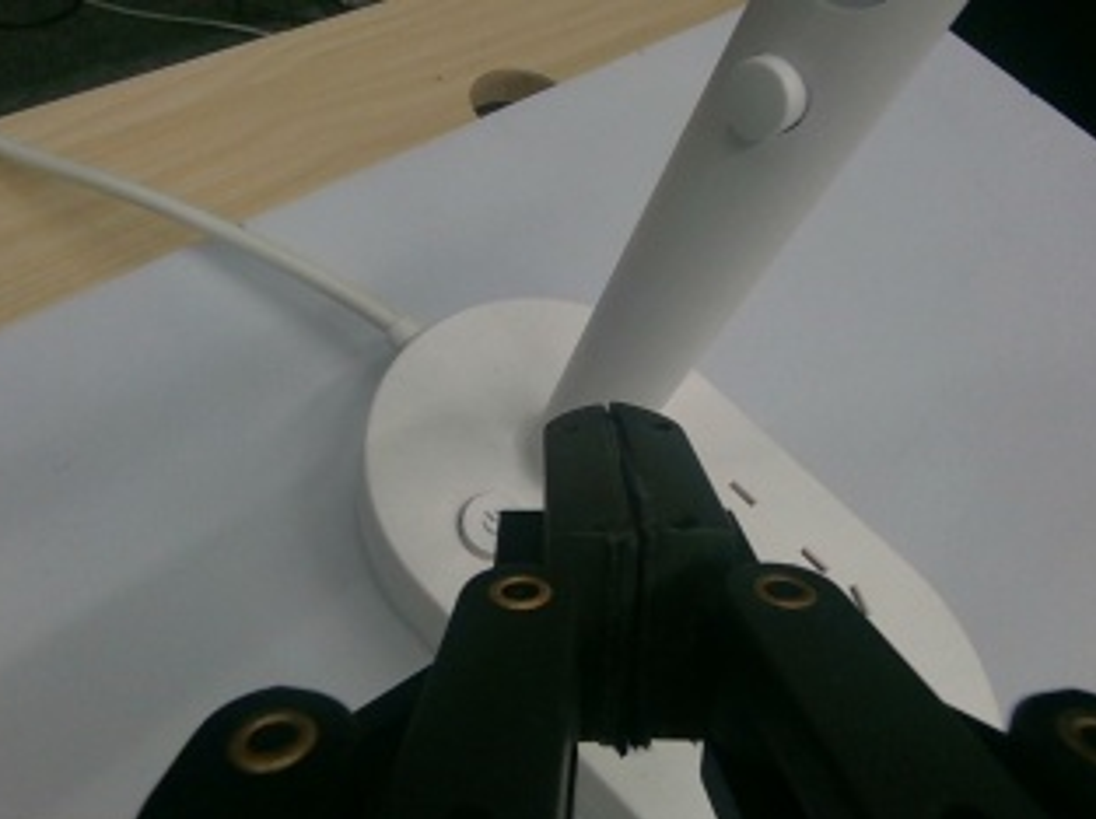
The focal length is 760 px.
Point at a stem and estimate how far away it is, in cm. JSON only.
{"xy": [723, 211], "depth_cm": 10.8}
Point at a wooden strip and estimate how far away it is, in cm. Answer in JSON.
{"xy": [145, 120], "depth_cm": 27.3}
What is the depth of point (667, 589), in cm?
7.7
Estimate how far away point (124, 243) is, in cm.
24.7
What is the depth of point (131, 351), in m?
0.21
